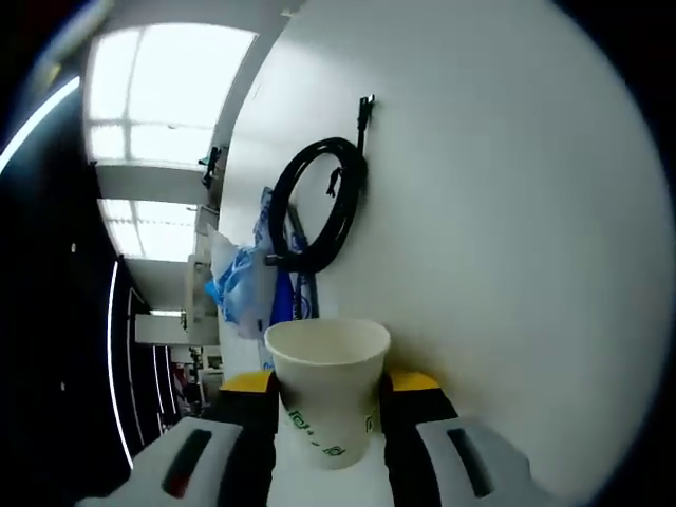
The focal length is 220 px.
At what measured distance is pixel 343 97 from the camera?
7.12 inches

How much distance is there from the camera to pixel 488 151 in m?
0.079

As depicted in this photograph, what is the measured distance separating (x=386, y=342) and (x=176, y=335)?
5.593 meters

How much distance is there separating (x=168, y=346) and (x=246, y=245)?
540.9 cm

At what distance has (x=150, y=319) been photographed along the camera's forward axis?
3695 mm

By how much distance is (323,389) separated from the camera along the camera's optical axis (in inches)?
3.26

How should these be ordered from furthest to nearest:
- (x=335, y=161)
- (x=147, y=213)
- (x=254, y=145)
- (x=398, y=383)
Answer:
(x=147, y=213) > (x=254, y=145) > (x=335, y=161) > (x=398, y=383)

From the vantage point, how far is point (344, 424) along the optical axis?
87mm

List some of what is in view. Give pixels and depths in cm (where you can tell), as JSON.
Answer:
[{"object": "counter", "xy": [507, 264], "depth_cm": 7.4}, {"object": "cup", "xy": [325, 393], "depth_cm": 8.3}, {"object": "cable", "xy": [312, 206]}]

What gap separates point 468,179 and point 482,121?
0.116 feet

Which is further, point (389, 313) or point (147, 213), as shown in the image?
point (147, 213)

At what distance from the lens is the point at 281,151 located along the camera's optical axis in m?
0.311

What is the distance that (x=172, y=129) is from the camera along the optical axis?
162.8cm

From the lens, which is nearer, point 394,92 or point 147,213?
point 394,92

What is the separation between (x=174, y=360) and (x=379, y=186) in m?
5.787

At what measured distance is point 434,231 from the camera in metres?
0.106

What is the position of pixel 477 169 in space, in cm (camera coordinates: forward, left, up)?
(8.5, -6.9, 4.7)

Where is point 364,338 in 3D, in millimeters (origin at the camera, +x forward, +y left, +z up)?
(116, -16, -39)
